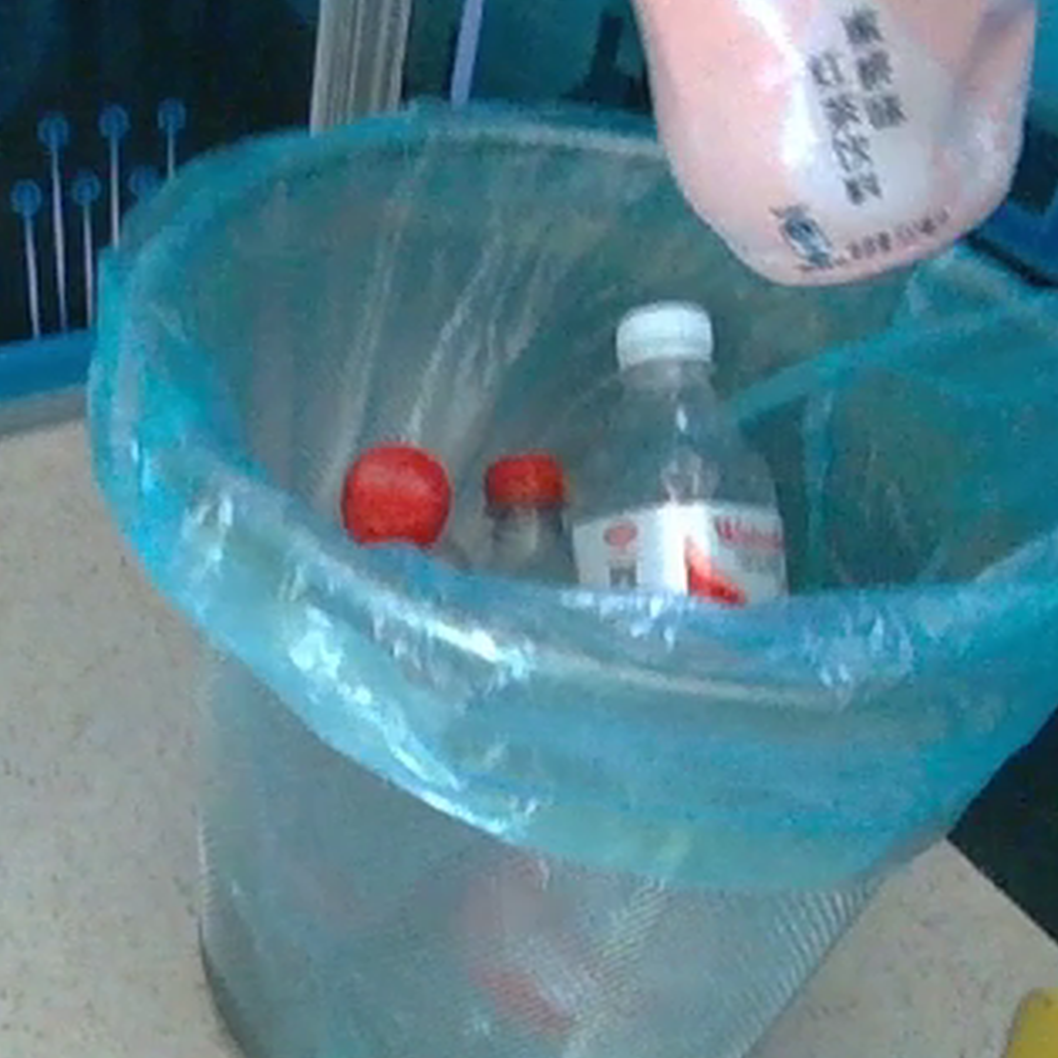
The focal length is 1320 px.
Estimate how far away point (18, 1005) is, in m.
0.488
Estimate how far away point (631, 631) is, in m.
0.253
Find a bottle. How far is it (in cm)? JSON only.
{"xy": [678, 507], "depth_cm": 41.7}
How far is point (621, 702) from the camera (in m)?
0.255
